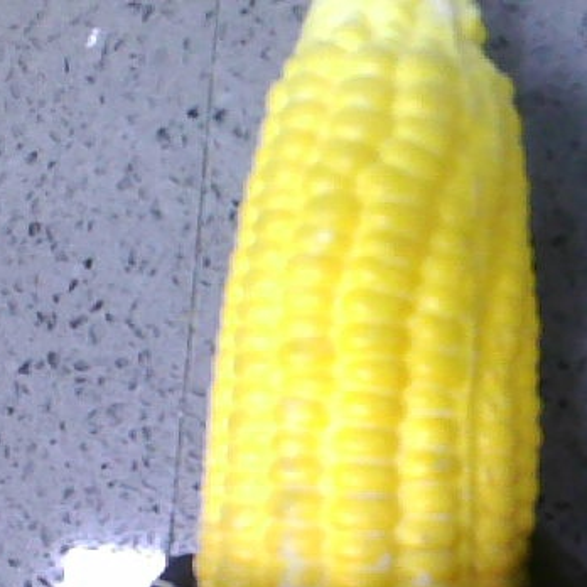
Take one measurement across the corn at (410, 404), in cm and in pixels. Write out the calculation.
True size ≈ 4.3 cm
Edges: (211, 404), (537, 404)
Apparent size = 537 − 211 = 326 px
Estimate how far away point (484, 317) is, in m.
0.102
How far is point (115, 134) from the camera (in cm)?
15.4
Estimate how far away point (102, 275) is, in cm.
15.3
